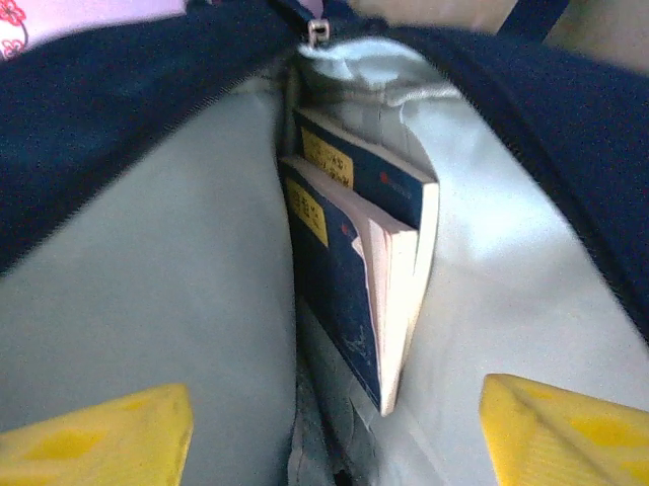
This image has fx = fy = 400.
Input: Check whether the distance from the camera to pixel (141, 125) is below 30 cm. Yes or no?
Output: yes
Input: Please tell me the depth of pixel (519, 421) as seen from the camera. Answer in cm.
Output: Looks like 7.5 cm.
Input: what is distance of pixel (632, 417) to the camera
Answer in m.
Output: Estimated at 0.068 m.
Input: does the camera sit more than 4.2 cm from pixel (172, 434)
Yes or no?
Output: yes
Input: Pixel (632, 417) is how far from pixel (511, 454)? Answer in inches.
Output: Best guess: 0.9 in.
